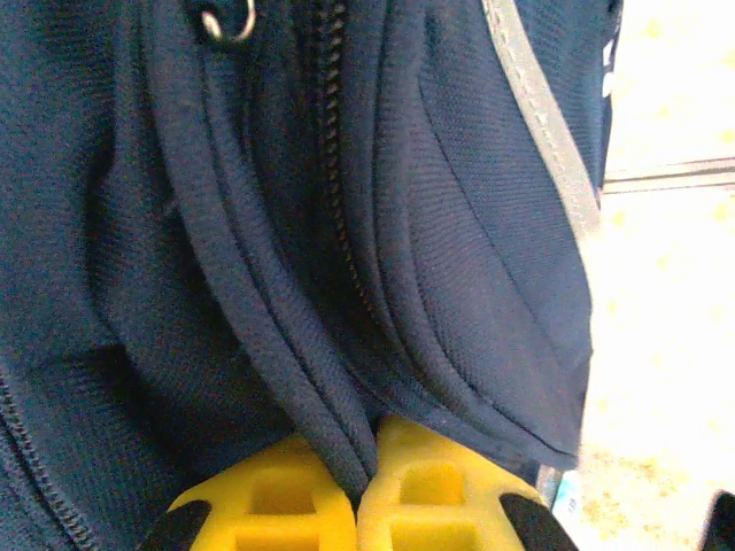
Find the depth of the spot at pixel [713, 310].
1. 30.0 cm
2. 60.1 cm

2

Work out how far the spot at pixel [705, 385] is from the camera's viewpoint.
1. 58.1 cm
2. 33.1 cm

1

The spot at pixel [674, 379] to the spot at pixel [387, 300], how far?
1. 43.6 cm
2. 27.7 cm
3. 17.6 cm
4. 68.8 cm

4

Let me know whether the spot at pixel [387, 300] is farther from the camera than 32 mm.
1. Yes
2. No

1

